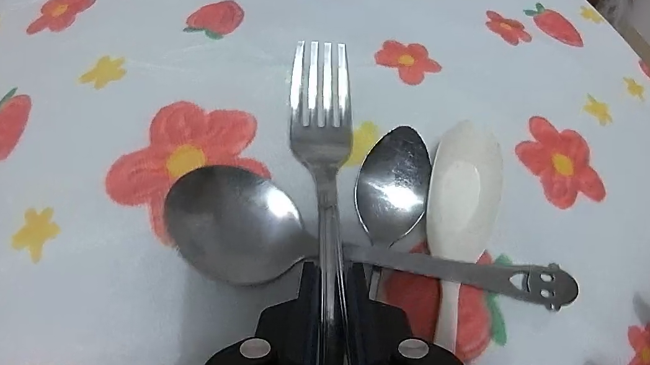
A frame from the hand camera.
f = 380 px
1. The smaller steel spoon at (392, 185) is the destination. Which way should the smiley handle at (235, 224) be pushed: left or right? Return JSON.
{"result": "right"}
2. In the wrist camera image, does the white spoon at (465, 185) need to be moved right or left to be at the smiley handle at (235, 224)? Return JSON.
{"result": "left"}
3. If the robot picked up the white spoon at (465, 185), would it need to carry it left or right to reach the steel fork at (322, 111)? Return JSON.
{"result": "left"}
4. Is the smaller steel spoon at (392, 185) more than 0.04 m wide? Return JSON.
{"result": false}
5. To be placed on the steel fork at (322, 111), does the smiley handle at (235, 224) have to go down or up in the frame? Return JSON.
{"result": "up"}
